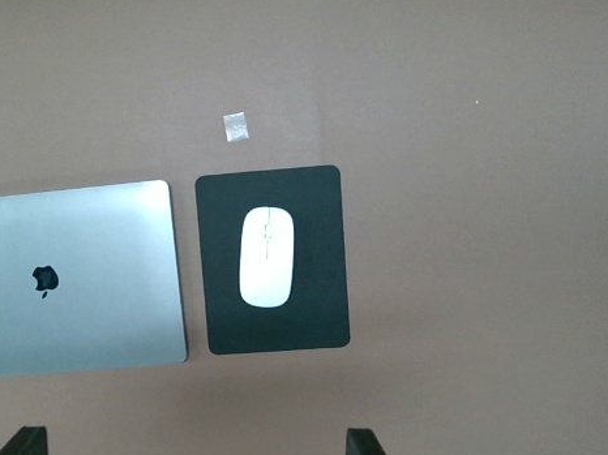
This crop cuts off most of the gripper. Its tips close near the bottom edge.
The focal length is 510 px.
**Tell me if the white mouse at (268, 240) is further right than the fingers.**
Yep

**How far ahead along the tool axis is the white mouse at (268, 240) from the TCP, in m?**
0.40

